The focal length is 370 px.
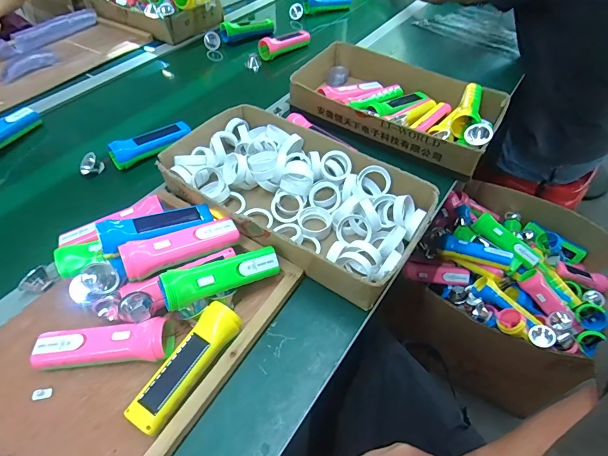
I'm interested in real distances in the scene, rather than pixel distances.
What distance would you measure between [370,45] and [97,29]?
0.82 m

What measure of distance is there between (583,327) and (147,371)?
2.728 ft

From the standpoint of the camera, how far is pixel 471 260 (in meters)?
0.83

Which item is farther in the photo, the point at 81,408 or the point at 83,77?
the point at 83,77

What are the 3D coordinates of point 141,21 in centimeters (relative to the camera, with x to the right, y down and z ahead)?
(-46.3, -58.9, 104.1)

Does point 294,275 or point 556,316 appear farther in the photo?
point 556,316

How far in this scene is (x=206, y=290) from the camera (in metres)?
0.47

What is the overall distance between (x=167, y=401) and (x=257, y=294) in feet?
0.58

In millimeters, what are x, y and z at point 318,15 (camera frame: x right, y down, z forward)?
(46, -673, 1157)

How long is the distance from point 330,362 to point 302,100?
1.737 ft

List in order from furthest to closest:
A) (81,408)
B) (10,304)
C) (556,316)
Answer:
(556,316)
(10,304)
(81,408)

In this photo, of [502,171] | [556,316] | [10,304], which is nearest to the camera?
[10,304]

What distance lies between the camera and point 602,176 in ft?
5.59

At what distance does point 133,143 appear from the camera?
69.2 cm

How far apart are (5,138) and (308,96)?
61.5 cm

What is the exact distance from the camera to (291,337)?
0.49 meters

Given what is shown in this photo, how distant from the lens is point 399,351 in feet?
1.94

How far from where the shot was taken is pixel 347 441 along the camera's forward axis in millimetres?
561

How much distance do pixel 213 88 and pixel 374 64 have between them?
0.50 meters

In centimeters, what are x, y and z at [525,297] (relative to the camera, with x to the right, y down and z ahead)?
(48.8, 15.4, 81.0)

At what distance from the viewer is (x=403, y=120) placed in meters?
0.69

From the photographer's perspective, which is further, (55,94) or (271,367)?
(55,94)

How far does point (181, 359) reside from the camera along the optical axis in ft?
1.41
